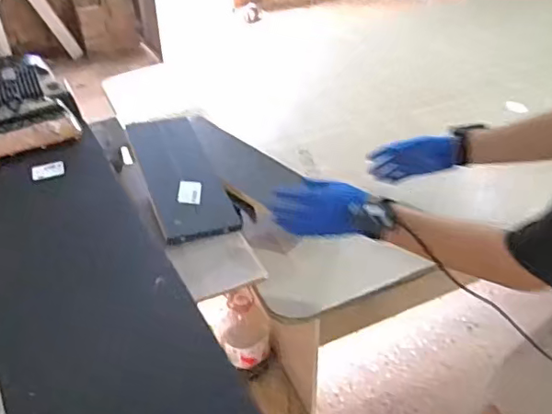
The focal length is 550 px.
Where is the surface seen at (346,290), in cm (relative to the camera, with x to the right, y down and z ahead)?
(13.3, 15.8, 104.5)

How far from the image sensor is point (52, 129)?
1.162 m

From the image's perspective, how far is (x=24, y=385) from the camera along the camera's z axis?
728 millimetres

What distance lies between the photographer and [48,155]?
1147 mm

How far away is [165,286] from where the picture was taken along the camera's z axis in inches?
33.94

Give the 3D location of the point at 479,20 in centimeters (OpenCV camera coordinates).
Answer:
(79.1, -72.6, 218.0)

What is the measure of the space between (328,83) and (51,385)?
1587mm

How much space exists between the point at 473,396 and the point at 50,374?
62.56 inches

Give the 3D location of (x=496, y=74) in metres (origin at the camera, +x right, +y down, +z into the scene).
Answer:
(0.660, -0.396, 1.683)

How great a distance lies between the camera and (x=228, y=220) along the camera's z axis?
3.439 feet

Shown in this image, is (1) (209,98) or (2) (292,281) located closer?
(2) (292,281)

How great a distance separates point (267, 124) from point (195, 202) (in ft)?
2.305

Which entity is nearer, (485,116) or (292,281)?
(292,281)

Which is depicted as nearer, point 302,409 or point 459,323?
point 302,409

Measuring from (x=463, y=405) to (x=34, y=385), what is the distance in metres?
1.576

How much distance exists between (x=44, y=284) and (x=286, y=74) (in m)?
1.600

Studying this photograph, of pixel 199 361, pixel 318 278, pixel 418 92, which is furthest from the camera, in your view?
pixel 418 92

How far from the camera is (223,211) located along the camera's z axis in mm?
1061

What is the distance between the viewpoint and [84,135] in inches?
47.27

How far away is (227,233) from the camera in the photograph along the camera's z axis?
1021 mm

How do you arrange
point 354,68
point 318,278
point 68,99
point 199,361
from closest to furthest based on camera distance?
point 199,361
point 318,278
point 68,99
point 354,68

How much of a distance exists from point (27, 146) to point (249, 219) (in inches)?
20.04

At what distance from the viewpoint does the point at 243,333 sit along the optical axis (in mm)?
1854
